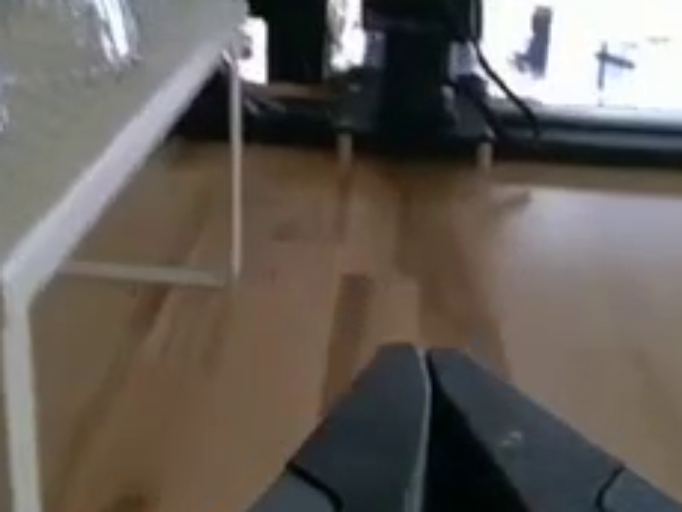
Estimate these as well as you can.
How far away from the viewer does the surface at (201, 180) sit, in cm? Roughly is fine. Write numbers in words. Sixty-eight centimetres
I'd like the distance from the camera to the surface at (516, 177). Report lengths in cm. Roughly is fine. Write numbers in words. Seventy-two centimetres
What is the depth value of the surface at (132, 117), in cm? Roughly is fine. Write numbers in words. Twenty-nine centimetres
